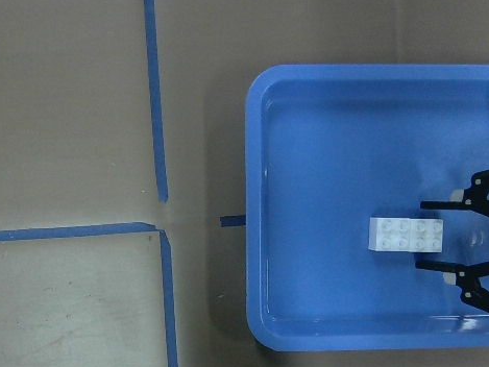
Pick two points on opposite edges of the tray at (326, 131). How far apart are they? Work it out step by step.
Real size: about 26.3 cm
Edge pixels: (385, 66), (385, 347)
Size in the image = 347 - 66 = 281 px
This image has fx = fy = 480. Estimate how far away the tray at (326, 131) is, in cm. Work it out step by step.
Depth = focal length * real size / size in the image = 480 * 26.3 / 281 = 44.9 cm
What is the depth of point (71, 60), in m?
0.465
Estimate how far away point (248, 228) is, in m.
0.450
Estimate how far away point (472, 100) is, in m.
0.475
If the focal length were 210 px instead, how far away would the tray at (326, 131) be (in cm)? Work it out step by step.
Depth = focal length * real size / size in the image = 210 * 26.3 / 281 = 19.7 cm
